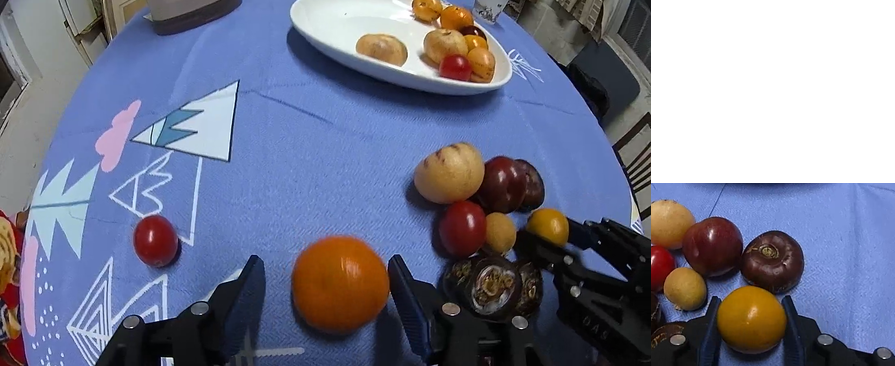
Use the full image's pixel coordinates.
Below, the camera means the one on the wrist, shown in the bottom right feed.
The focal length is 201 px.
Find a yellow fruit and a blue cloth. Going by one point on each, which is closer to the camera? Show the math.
Yellow fruit: at (752, 318), depth ≈ 9.2 cm
Blue cloth: at (884, 233), depth ≈ 14.7 cm
Depths: 9.2 < 14.7
Closer to the camera: yellow fruit
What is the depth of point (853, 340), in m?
0.109
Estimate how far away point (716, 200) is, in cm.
18.7
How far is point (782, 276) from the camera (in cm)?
12.0
